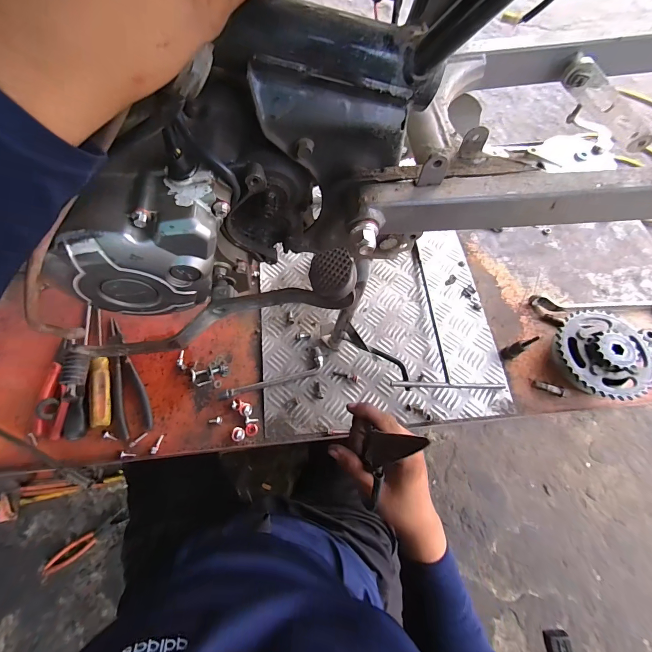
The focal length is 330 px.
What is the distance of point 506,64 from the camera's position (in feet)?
1.137

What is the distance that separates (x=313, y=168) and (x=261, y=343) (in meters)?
0.354

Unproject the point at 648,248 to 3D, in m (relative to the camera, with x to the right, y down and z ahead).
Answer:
(0.628, -0.155, 0.663)

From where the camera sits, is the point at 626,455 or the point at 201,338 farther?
the point at 626,455

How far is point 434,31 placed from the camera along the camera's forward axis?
0.688ft

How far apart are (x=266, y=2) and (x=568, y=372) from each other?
0.591 meters

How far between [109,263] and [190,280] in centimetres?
5.8

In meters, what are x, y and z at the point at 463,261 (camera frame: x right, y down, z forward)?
(0.265, -0.129, 0.644)

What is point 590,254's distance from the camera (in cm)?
66.3

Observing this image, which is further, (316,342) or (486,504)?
(486,504)

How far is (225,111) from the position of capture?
0.250 meters

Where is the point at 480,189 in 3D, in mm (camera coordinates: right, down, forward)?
(122, -109, 260)

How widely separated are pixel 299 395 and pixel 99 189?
40.2 cm

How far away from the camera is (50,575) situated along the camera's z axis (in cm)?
78.0

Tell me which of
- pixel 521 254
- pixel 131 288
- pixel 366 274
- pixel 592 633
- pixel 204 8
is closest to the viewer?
pixel 204 8

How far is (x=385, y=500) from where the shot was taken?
0.343 meters

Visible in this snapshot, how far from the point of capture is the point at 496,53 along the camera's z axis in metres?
0.335

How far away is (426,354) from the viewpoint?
1.891 feet

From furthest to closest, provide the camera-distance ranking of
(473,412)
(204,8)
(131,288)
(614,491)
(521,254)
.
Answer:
(614,491), (521,254), (473,412), (131,288), (204,8)

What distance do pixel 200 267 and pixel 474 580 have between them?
0.952 m

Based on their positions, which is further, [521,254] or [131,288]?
[521,254]

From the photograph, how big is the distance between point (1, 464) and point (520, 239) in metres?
0.982

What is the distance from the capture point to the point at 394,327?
0.596 metres
